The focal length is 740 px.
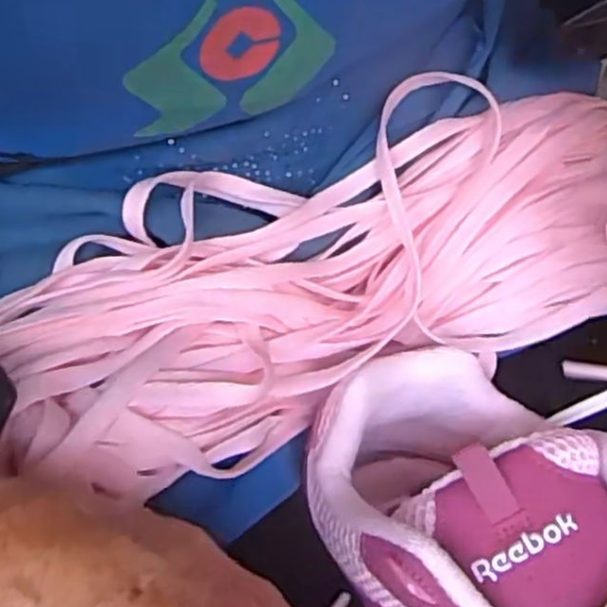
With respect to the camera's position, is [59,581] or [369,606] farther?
[369,606]

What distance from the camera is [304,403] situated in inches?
11.38

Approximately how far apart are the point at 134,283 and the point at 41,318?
0.108 ft

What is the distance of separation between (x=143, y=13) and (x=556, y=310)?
19.2cm

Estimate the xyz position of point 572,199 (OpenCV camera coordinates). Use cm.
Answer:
(11.2, -4.3, 30.5)

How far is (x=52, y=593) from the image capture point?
161mm

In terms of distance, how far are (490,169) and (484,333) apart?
2.66 inches

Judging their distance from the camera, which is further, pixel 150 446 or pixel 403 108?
pixel 403 108

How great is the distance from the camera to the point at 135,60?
20.1 centimetres

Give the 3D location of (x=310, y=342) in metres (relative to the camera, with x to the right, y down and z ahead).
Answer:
(0.002, 0.014, 0.276)

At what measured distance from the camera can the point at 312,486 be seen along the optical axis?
0.886 ft

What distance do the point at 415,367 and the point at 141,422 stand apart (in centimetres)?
10.4

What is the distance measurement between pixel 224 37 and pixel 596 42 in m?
0.141

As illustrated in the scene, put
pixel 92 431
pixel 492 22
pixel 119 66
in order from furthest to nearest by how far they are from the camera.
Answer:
pixel 492 22 → pixel 92 431 → pixel 119 66

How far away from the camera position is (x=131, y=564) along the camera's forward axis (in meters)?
0.167

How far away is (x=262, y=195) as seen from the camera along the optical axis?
0.289 metres

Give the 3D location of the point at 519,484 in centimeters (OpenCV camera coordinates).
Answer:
(6.6, 5.5, 22.6)

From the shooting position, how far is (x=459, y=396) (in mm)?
289

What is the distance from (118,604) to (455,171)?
0.210 m

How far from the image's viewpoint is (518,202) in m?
0.301

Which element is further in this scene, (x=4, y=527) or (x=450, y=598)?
(x=450, y=598)

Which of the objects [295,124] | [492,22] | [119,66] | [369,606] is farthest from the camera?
[492,22]

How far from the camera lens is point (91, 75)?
20.5 cm
